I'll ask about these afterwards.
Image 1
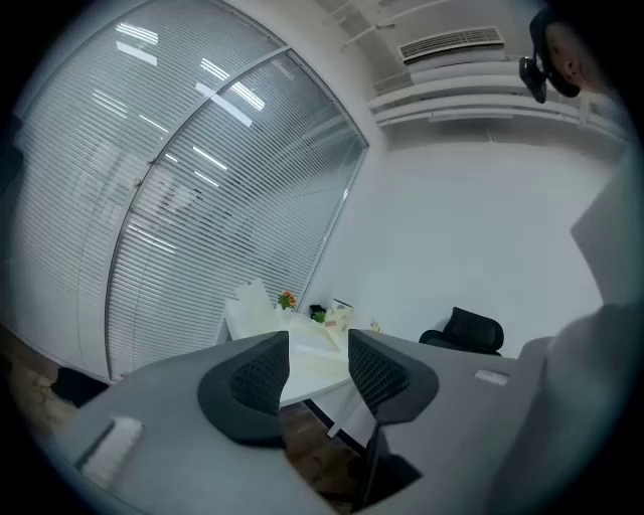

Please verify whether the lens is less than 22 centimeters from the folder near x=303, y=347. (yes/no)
No
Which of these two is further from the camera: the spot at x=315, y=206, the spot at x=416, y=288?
The spot at x=315, y=206
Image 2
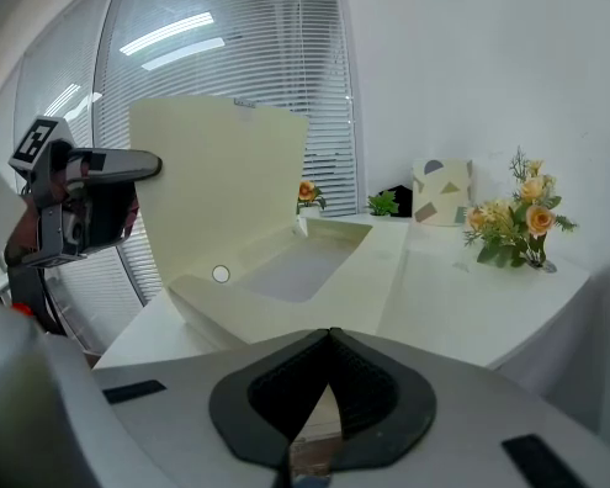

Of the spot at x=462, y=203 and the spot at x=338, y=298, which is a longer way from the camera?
The spot at x=462, y=203
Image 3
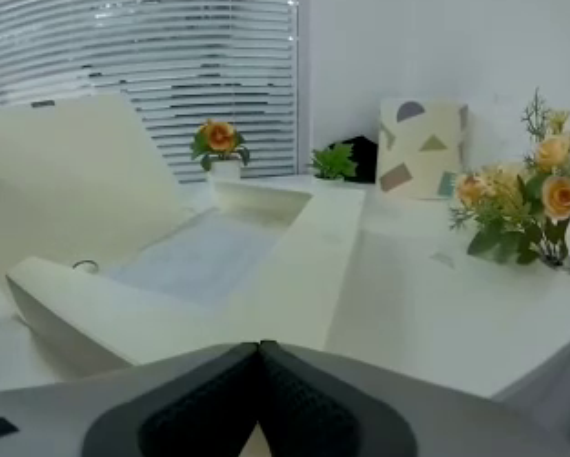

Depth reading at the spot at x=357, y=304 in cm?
Approx. 24.2 centimeters
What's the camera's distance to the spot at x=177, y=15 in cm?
Approx. 49.2 centimeters
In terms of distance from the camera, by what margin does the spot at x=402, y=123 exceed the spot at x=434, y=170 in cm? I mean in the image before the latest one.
Approx. 13.5 centimeters
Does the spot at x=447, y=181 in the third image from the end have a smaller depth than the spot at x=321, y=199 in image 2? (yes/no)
No
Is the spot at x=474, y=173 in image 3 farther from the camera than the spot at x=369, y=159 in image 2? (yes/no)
No
